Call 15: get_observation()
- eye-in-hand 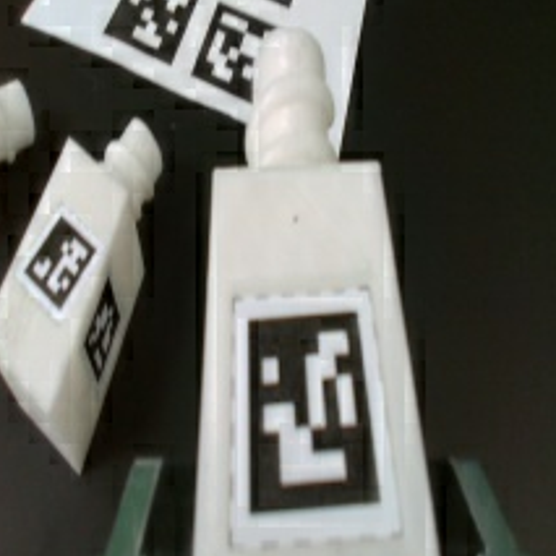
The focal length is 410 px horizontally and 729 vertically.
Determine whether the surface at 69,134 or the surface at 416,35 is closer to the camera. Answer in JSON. {"result": "surface at 69,134"}
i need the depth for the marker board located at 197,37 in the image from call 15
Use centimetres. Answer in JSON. {"result_cm": 27.1}
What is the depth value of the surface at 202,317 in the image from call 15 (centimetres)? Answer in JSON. {"result_cm": 20.4}
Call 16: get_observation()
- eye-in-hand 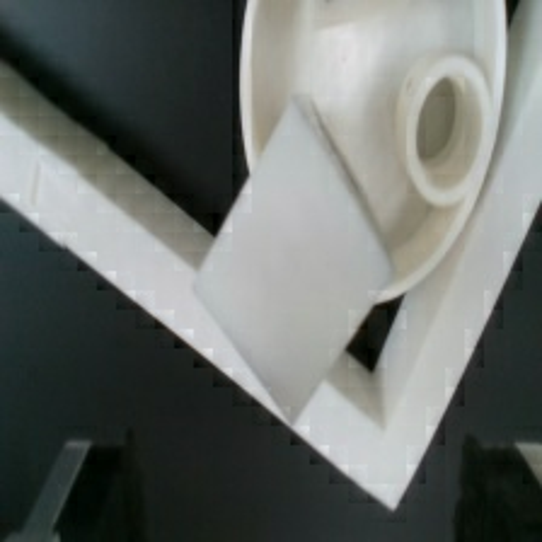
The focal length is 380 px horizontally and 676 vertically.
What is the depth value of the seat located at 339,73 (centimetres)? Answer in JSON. {"result_cm": 16.6}
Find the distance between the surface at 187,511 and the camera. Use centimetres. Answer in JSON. {"result_cm": 23.2}
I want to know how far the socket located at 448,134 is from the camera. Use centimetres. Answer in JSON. {"result_cm": 17.3}
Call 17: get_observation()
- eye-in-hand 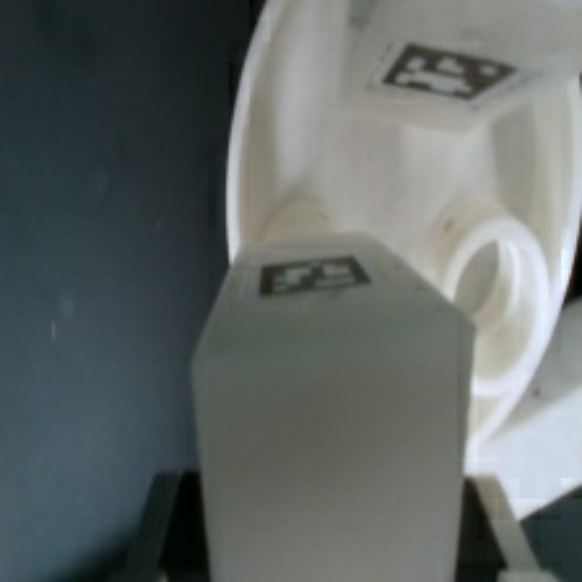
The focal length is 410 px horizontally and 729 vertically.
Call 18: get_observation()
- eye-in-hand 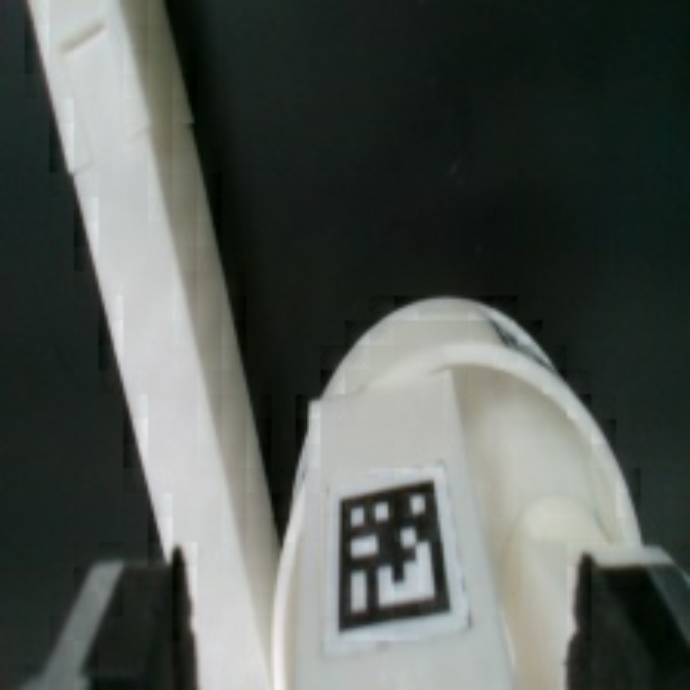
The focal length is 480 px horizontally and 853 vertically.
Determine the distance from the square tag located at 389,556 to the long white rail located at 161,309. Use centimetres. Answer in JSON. {"result_cm": 6.8}
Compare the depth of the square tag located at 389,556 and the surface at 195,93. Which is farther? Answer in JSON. {"result": "surface at 195,93"}
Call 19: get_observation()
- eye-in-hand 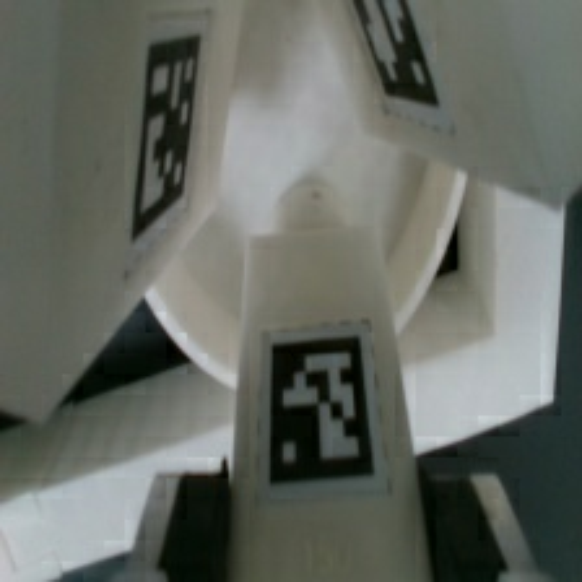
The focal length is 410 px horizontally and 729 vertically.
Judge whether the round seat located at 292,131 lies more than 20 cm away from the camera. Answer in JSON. {"result": false}
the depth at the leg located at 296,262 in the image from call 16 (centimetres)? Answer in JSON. {"result_cm": 9.2}
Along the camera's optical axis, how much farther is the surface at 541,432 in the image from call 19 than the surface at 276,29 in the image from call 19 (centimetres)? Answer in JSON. {"result_cm": 4.4}
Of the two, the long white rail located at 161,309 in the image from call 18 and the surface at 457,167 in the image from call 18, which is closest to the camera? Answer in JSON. {"result": "long white rail located at 161,309 in the image from call 18"}
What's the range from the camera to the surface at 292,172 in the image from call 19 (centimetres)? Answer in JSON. {"result_cm": 14.1}
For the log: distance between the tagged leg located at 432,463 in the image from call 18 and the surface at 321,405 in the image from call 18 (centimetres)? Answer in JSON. {"result_cm": 3.1}
